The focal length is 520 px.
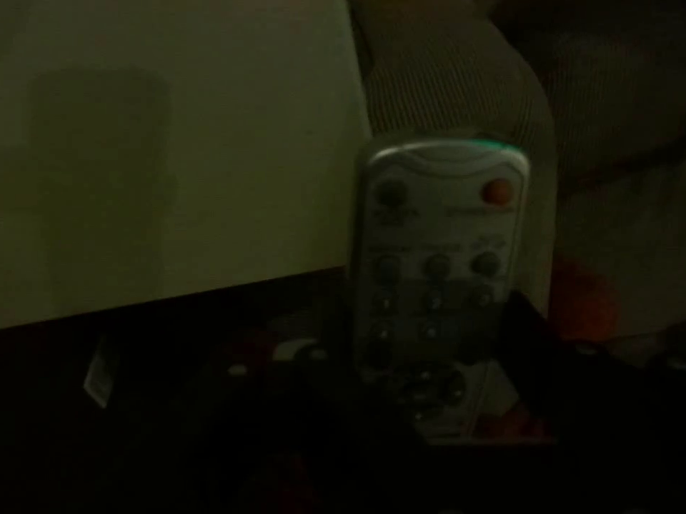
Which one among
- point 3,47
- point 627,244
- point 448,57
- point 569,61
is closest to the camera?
point 3,47

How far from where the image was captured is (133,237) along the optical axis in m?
0.288

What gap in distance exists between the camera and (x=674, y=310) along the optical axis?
91.2 centimetres

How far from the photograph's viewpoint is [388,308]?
0.152 metres

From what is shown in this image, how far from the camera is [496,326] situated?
159 mm

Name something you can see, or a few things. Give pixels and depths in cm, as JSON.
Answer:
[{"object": "remote", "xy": [438, 285], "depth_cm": 15.2}, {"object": "red button", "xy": [497, 191], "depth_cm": 14.3}]

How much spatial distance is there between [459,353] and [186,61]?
0.168 meters

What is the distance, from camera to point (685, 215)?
29.93 inches

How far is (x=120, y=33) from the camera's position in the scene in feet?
0.715

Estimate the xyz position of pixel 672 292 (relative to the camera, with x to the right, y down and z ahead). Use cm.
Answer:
(53.9, 5.8, 87.8)

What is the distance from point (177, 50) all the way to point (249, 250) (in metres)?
0.116

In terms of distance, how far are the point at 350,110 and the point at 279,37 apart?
0.046 metres

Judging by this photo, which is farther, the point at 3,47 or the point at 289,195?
the point at 289,195

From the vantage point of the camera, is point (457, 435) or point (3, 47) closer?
point (457, 435)

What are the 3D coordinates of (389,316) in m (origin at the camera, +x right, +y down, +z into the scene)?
(0.014, 0.017, 0.153)

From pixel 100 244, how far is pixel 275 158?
0.376 feet

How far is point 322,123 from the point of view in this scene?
0.820ft

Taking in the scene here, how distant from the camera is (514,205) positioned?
14.6 centimetres
